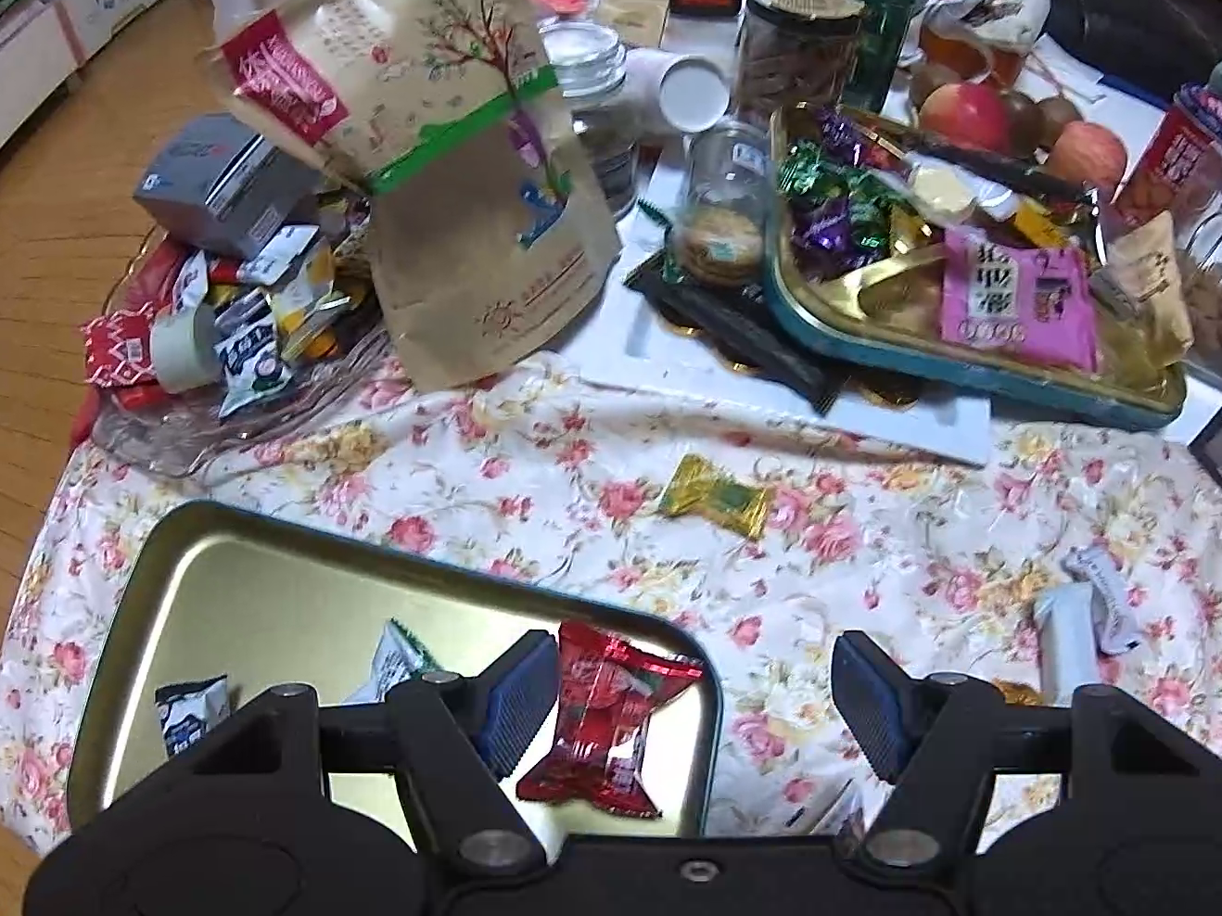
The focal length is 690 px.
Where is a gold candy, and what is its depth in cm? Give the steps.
Pixel: (719, 505)
Edges: (669, 481), (768, 512)
Apparent span = sqrt((768 - 669)^2 + (512 - 481)^2) = 104 px
Real span: about 5.0 cm
Depth = focal length * real span / apparent span = 690 * 5.0 / 104 = 33.2 cm
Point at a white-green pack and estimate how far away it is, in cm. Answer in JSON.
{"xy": [390, 658], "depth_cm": 26.6}
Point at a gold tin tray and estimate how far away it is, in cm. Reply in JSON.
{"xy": [233, 566], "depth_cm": 29.9}
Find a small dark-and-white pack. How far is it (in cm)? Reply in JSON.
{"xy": [191, 709], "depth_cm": 24.1}
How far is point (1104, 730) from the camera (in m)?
0.077
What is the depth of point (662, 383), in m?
0.353
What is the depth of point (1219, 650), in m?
0.332
